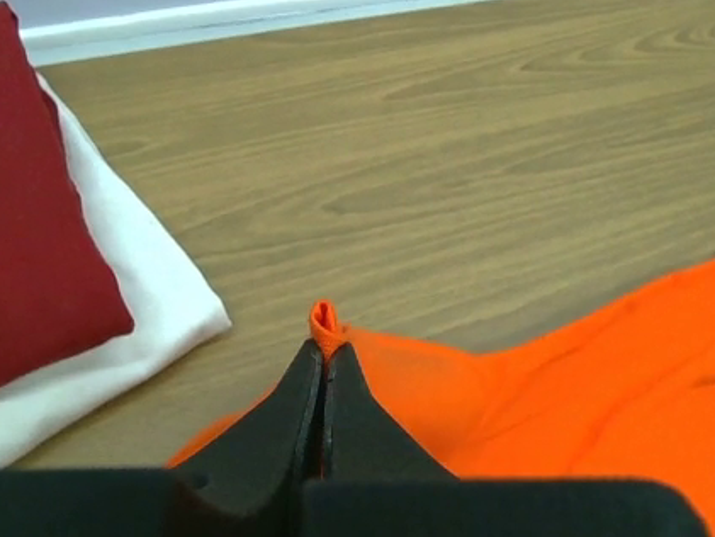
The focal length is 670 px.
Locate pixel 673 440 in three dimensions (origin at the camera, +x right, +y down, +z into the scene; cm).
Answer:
(15.7, 8.5, 32.7)

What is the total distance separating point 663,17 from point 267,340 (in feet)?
1.24

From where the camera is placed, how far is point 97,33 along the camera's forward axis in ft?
1.37

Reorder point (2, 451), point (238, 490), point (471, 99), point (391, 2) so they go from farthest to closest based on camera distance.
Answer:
point (391, 2)
point (471, 99)
point (2, 451)
point (238, 490)

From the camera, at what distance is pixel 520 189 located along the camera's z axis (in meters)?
0.40

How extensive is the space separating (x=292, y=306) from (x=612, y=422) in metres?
0.17

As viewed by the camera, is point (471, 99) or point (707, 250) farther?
point (471, 99)

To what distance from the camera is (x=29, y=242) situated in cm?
27.0

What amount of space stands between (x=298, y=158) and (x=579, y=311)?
0.18m

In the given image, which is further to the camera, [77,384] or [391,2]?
[391,2]

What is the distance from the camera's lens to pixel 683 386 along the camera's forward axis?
33.7 centimetres

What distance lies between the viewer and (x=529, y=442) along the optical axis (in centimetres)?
31.2

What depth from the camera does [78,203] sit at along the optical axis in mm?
286

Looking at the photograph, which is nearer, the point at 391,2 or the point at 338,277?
the point at 338,277

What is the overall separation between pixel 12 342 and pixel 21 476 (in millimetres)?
247

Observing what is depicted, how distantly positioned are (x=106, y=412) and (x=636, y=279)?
0.29 metres

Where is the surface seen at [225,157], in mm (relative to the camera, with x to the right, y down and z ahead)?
(-76, -64, 382)

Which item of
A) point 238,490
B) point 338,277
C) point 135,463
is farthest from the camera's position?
point 338,277

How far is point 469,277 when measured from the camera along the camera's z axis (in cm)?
36.3

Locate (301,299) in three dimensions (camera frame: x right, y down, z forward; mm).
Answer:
(-29, 16, 346)

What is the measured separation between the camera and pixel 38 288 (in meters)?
0.26

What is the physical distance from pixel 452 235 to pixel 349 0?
7.64 inches

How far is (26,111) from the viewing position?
31.5cm
